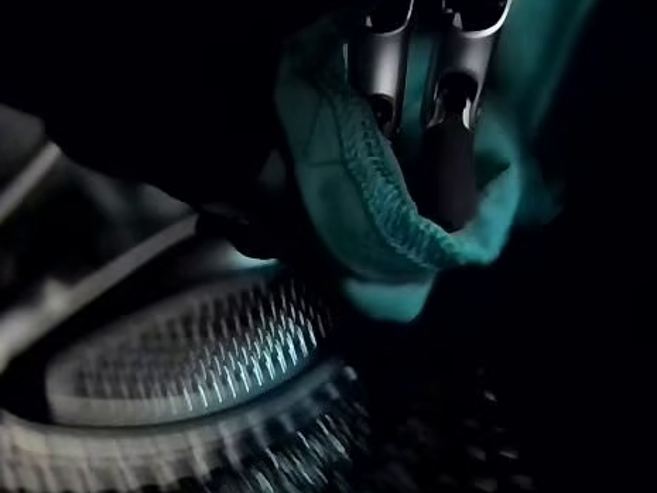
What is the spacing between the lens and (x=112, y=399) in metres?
0.082

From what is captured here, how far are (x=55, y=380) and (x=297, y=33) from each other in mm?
90

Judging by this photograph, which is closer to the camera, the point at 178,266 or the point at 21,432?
the point at 21,432

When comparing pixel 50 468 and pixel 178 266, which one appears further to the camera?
pixel 178 266

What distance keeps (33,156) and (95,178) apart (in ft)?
0.064

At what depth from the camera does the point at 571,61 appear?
13.4cm

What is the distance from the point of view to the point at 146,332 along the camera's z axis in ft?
0.499

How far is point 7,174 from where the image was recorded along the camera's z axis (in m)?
0.088

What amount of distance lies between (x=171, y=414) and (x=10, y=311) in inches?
3.07

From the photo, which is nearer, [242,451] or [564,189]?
[242,451]

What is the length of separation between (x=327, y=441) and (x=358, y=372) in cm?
7.5

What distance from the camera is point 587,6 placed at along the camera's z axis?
0.128 m

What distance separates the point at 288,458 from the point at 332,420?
1.1 cm

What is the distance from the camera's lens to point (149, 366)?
149 mm

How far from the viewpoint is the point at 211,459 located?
72mm

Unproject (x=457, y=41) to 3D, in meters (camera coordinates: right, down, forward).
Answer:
(0.031, -0.050, 0.111)

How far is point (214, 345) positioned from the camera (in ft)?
0.498

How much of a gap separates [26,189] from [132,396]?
0.148ft

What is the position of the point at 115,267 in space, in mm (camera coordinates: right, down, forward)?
(-39, 4, 82)

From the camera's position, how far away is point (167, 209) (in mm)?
116

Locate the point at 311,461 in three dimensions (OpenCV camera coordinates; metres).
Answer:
(-0.003, 0.037, 0.076)
